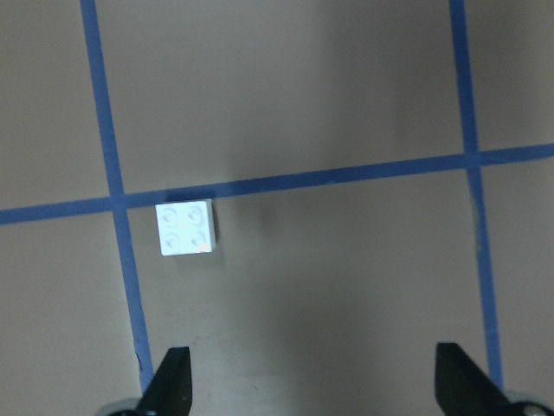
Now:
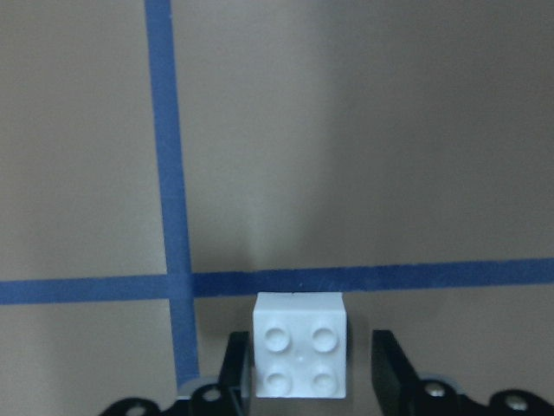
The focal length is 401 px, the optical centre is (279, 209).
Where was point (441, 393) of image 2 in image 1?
on the gripper
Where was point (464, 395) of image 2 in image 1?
on the gripper
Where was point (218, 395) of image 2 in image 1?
on the gripper
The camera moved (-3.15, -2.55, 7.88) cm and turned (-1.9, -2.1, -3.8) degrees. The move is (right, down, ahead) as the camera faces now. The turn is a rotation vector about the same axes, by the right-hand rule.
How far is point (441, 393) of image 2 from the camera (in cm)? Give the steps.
Match in image 1: it moves with the camera, so can't triangulate
Depth by eye ≈ 10.9 cm
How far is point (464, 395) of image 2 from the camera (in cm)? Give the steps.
Match in image 1: it moves with the camera, so can't triangulate
Depth by eye ≈ 11.1 cm
